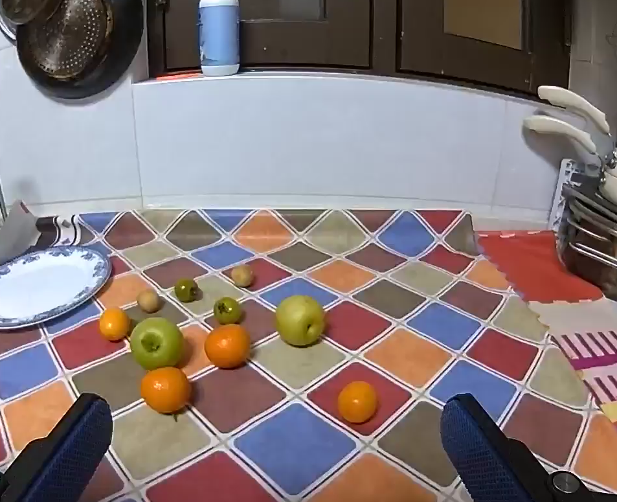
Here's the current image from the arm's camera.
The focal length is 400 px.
> Need depth of the spot at [540, 168] from the camera. Give it in millimetres.
608 mm
> dist the spot at [454, 260] to the spot at [496, 302] (millimetres)?
117 mm
> From the camera, how far is the spot at [399, 365] (millimetres)?
359 mm
> Which object, the spot at [496, 302] or the spot at [342, 90], has more distance to the camera?
the spot at [342, 90]
> Depth reading at the spot at [355, 45] (millimetres)?
584 mm
> 500 mm — is the spot at [368, 501] closer than that to the camera?
yes
> Camera-to-spot at [454, 260] range (millimetres)?
566 mm
